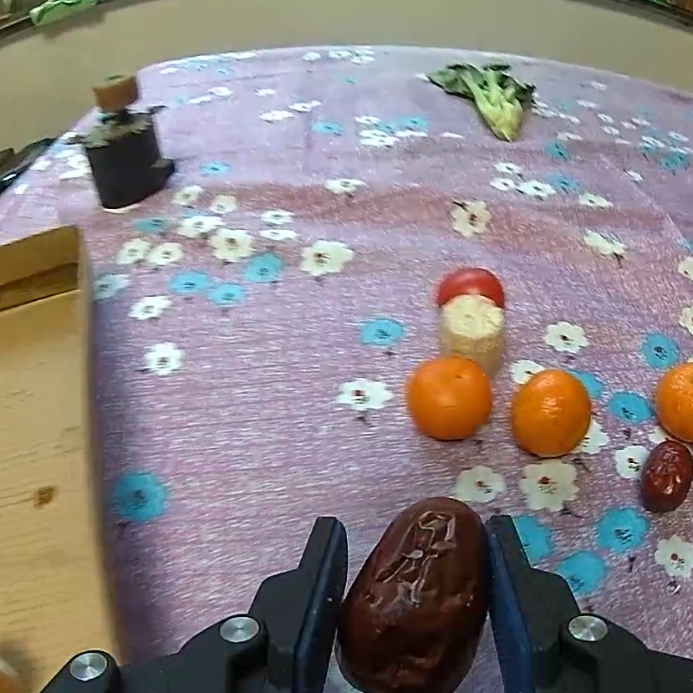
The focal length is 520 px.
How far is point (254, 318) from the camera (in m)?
0.24
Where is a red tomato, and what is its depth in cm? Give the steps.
Position in the image: (471, 286)
Edge pixels: (436, 285), (502, 288)
Size in pixels = √((502 − 436)² + (288 − 285)²) = 66 px
True size ≈ 3.1 cm
Distance from the camera = focal length × true size / size in pixels = 520 × 3.1 / 66 = 24.4 cm
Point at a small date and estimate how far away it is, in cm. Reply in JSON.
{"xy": [668, 476], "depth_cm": 18.1}
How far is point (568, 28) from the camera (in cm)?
103.8
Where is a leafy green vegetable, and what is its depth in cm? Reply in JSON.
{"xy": [488, 94], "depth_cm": 41.7}
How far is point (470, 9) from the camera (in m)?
1.01
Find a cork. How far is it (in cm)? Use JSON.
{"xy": [115, 94], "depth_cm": 26.4}
